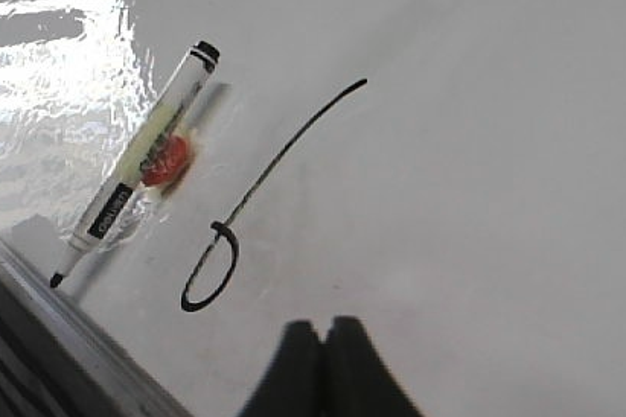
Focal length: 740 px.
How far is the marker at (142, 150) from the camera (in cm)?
36.1
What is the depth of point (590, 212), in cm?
23.8
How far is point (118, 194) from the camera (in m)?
0.356
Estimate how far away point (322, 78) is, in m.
0.349
